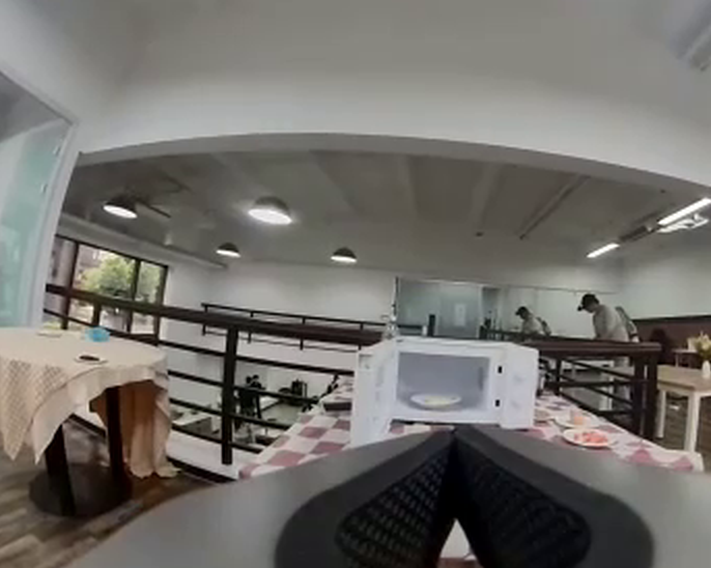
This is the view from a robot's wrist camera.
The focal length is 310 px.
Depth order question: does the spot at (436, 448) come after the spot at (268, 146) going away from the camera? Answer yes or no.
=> No.
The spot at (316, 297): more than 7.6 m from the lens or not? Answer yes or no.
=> No.
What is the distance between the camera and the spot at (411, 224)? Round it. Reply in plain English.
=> Maybe 5.1 m.
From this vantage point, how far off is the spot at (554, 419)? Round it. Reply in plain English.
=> That's 0.8 m.
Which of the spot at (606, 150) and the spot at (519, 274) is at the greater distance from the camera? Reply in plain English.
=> The spot at (519, 274) is further.
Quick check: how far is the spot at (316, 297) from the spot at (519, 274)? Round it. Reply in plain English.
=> ~3.4 m
